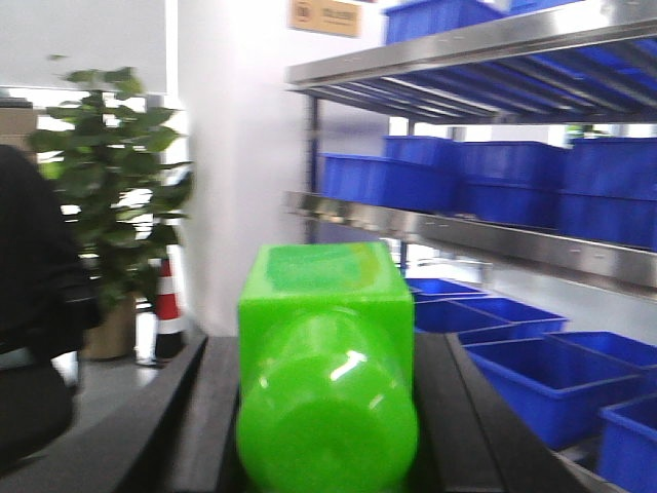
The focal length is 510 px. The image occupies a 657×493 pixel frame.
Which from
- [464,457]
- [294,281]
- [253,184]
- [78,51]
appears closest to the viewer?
[464,457]

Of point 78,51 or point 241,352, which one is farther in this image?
point 78,51

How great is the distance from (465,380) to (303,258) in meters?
0.041

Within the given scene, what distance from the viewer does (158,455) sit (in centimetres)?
7.9

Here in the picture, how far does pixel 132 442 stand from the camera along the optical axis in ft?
0.243

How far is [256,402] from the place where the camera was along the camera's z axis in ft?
0.260

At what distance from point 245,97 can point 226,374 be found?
2.733 metres

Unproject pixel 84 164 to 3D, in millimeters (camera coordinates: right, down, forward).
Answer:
(-1262, -320, 2761)

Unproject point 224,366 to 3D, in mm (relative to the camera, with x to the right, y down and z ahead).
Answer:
(-19, 29, 102)

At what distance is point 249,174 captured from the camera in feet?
8.786

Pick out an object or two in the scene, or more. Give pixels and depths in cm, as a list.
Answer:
- bright green block (326, 349): 7.8 cm

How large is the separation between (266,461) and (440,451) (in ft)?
0.086

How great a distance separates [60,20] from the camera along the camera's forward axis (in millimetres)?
3479

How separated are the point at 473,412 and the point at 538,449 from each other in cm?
1.2

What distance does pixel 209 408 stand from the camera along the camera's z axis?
9.0 cm

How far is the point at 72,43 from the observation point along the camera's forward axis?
11.487 ft

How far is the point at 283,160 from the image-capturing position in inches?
107.38

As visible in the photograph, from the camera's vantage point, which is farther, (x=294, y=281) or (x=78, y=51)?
(x=78, y=51)
